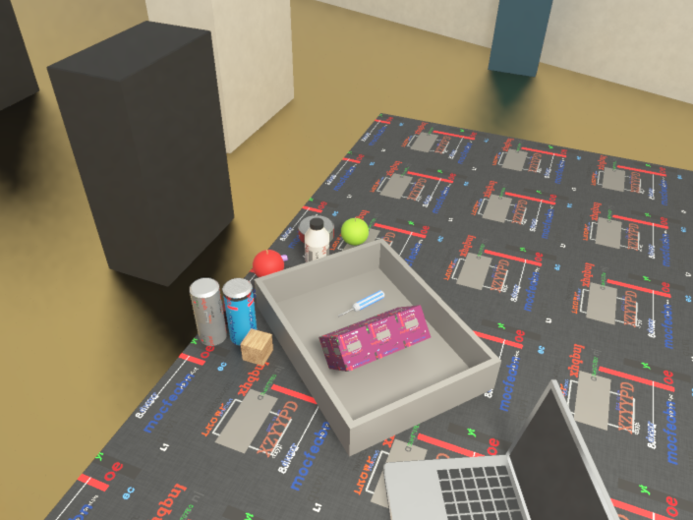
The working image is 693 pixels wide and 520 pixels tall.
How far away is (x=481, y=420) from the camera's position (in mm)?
1018

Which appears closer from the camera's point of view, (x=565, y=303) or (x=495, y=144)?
(x=565, y=303)

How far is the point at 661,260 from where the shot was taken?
137.4 centimetres

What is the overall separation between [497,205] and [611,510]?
3.148 feet

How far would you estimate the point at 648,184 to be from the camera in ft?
5.368

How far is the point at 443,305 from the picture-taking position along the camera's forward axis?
1.133 m

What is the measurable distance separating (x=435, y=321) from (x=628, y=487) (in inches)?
16.95

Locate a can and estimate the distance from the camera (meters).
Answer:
(208,312), 1.083 meters

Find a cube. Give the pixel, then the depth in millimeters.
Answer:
(257, 347), 1084 millimeters

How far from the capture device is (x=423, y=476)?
92.0 cm

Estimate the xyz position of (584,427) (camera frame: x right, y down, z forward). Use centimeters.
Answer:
(40.8, 28.7, 101.0)

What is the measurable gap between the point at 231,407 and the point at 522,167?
1.102 meters

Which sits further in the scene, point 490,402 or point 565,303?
point 565,303

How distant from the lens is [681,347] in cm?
115.9

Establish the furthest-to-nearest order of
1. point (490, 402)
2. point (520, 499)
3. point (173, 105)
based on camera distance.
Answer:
point (173, 105) → point (490, 402) → point (520, 499)

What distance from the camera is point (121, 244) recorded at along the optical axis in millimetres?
2306

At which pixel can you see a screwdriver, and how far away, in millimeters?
(366,302), 1218 millimeters

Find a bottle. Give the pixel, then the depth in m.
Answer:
(317, 241), 1.266 m

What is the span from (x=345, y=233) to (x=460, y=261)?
27.2 cm

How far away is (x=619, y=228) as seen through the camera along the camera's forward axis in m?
1.470

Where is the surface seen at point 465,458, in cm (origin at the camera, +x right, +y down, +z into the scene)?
(19.1, 31.9, 94.6)
